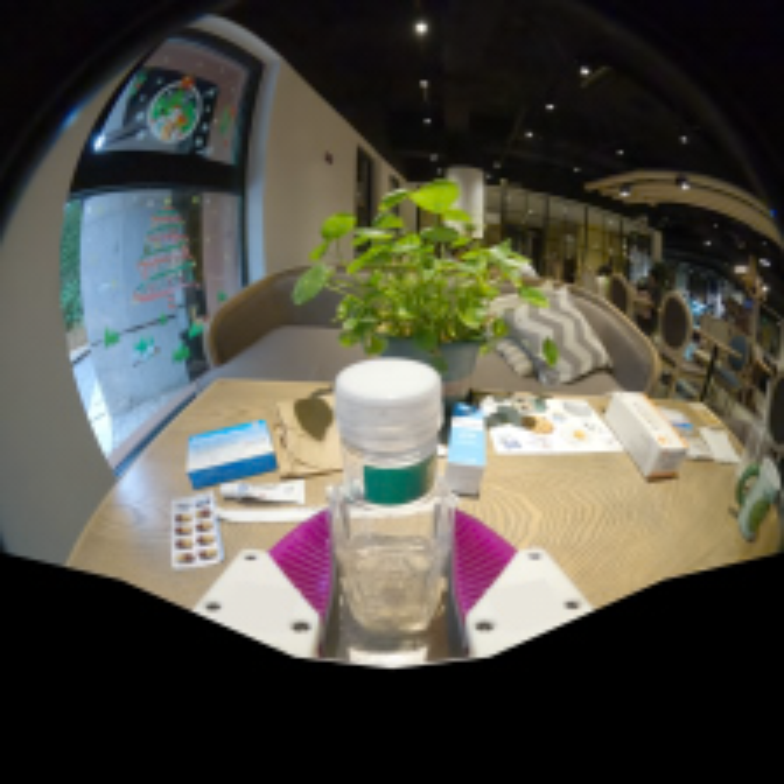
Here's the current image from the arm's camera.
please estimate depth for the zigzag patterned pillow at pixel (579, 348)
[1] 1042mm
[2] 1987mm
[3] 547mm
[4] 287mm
1
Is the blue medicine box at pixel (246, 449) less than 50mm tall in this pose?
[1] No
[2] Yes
2
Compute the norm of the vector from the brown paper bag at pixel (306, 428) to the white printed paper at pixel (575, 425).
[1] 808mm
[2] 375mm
2
